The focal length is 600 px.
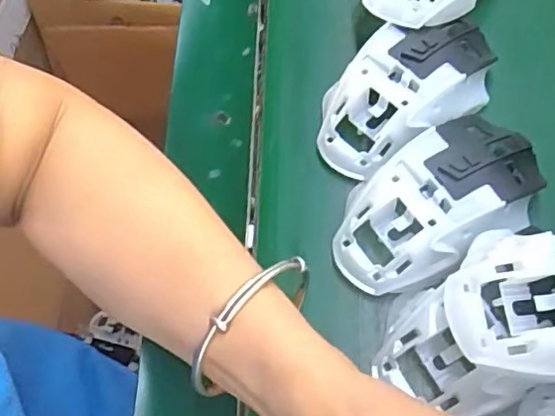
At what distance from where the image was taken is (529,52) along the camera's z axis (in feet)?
1.190

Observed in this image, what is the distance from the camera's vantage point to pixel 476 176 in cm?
28.4

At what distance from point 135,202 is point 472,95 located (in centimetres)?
18.9

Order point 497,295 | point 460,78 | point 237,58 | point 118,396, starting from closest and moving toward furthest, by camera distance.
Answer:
point 497,295, point 460,78, point 237,58, point 118,396

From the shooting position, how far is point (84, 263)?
0.898 feet

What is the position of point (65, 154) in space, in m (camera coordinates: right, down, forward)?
(-0.097, -0.025, 0.278)

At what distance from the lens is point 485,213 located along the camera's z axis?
27.9 cm

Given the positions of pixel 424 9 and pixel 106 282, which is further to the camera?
pixel 424 9

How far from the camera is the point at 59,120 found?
28.9cm

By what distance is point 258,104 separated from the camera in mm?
363

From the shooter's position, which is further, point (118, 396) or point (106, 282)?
point (118, 396)

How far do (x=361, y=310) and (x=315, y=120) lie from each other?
0.363 ft

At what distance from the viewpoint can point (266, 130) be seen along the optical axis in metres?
0.356

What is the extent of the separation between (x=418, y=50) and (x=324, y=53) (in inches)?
2.73

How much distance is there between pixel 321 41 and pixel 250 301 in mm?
200

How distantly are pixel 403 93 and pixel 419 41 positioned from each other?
0.031 metres

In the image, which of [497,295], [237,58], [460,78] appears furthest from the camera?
[237,58]

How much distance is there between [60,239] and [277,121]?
141 mm

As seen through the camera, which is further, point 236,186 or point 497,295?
point 236,186

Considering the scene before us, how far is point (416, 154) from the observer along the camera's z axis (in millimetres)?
294

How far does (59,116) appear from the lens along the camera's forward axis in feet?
0.951

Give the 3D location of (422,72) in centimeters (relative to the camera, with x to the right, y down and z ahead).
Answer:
(7.7, -7.1, 31.2)

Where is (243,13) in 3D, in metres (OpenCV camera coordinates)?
(-0.021, -0.122, 0.376)
